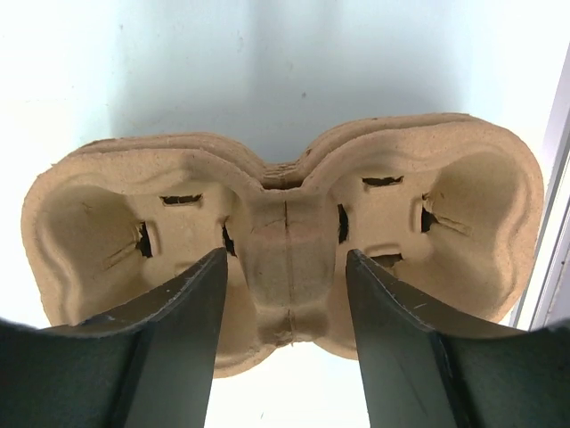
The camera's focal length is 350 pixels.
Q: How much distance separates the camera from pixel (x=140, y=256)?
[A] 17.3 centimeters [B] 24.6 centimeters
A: [A]
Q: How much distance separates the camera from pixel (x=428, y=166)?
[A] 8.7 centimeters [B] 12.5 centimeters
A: [B]
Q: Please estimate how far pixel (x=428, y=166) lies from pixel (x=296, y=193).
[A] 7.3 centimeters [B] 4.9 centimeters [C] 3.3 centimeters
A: [B]
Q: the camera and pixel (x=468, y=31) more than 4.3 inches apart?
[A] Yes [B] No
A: [A]
